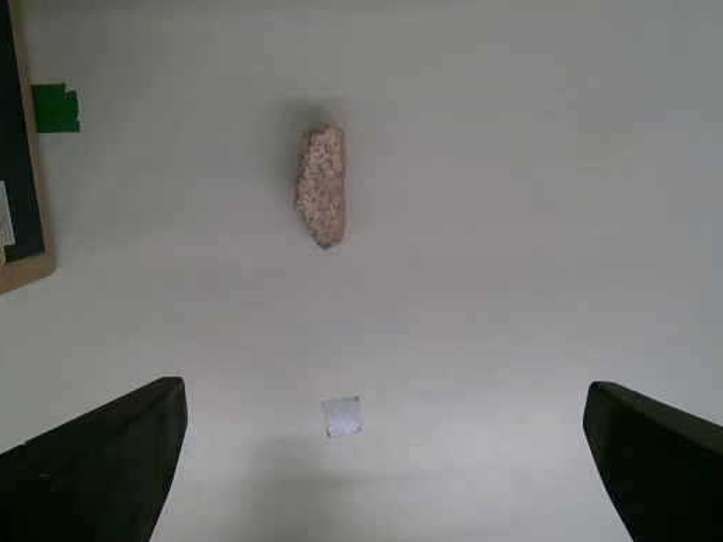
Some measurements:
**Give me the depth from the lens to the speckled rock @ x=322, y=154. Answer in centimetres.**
about 28.8 centimetres

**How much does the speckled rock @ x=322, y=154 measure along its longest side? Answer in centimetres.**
about 6.5 centimetres

